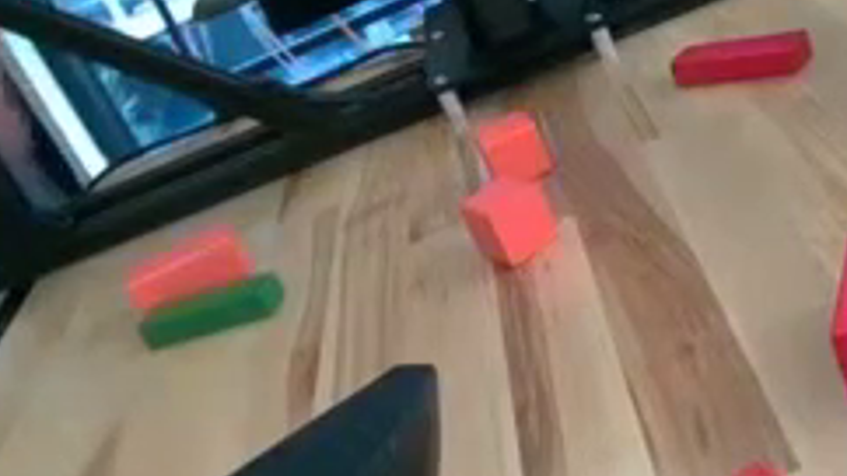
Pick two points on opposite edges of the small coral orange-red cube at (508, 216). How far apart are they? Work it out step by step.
Physical size ~ 4.0 cm
Edge pixels: (487, 184), (534, 254)
Apparent size = sqrt((534 - 487)**2 + (254 - 184)**2) = 84 px
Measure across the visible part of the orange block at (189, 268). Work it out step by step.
Physical size ~ 6.4 cm
Edge pixels: (130, 289), (245, 249)
Apparent size = sqrt((245 - 130)**2 + (289 - 249)**2) = 122 px
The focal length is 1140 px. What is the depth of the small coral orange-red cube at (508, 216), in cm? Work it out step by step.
Depth = focal length * physical size / apparent size = 1140 * 4.0 / 84 = 54.3 cm
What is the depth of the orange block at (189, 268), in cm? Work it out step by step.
Depth = focal length * physical size / apparent size = 1140 * 6.4 / 122 = 59.8 cm
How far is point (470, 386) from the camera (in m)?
0.455
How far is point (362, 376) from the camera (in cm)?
49.4
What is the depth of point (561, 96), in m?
0.698
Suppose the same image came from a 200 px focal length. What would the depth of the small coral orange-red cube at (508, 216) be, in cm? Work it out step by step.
Depth = focal length * physical size / apparent size = 200 * 4.0 / 84 = 9.5 cm
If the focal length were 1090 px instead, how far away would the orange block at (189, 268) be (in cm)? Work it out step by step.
Depth = focal length * physical size / apparent size = 1090 * 6.4 / 122 = 57.2 cm
